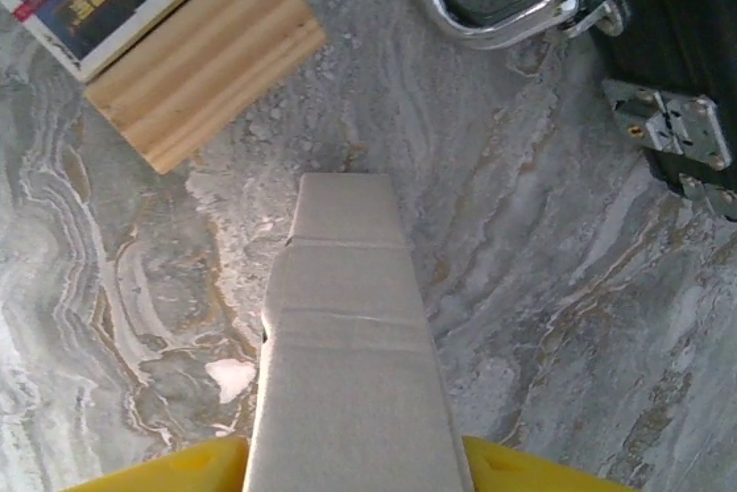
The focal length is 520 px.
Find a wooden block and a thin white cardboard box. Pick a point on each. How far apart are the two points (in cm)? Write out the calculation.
Wooden block: at (248, 28), depth ~ 13.3 cm
Thin white cardboard box: at (360, 482), depth ~ 6.1 cm
Gap across the image ~ 8.9 cm
Depth gap = 13.3 - 6.1 = 7.2 cm
Straight-line distance = sqrt(gap across the image**2 + depth gap**2) = sqrt(8.9**2 + 7.2**2) = 11.4 cm
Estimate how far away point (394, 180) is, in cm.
18.0
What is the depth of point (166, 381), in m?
0.20
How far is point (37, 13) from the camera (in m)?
0.12
